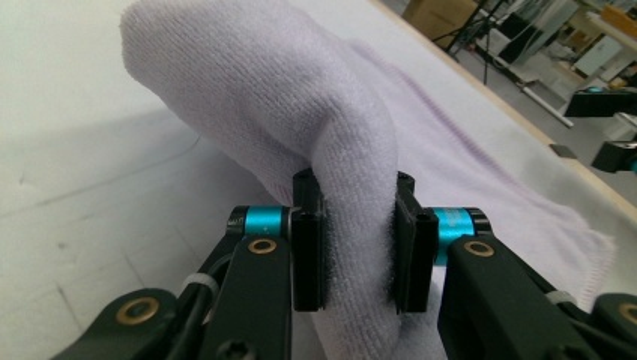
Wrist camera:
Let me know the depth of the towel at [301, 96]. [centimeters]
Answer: 8.7 cm
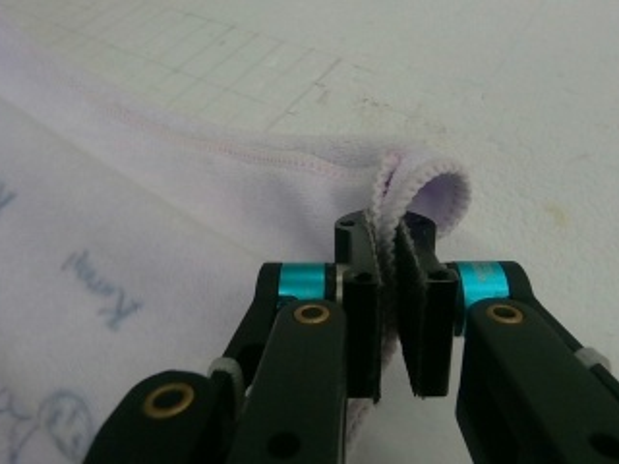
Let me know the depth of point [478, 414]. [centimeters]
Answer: 6.6 cm
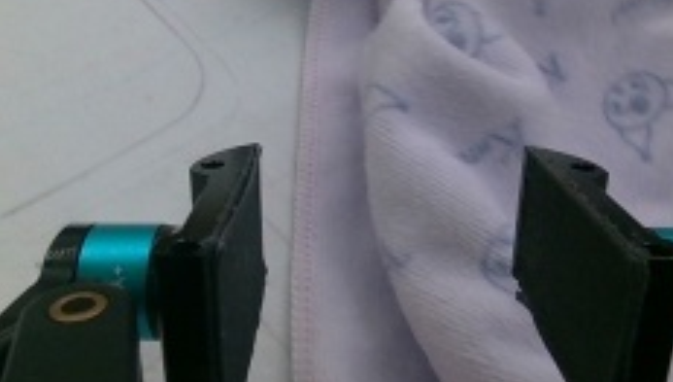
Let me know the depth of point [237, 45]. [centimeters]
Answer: 21.5 cm
